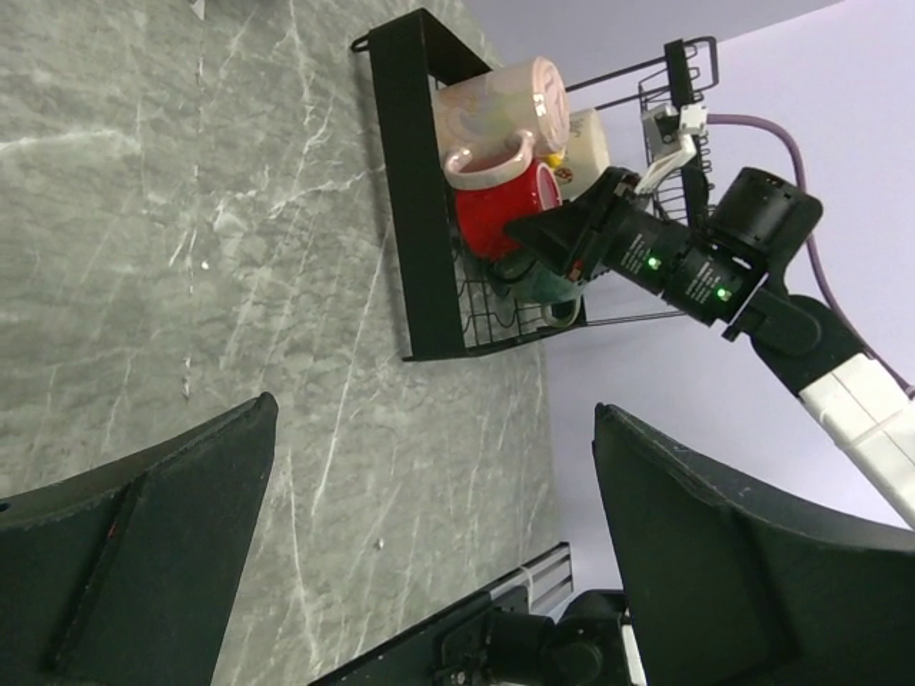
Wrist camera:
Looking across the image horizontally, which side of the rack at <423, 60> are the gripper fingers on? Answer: Right.
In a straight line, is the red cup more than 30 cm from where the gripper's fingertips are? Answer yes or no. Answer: Yes.
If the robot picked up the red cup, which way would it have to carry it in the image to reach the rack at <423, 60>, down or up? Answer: Up.
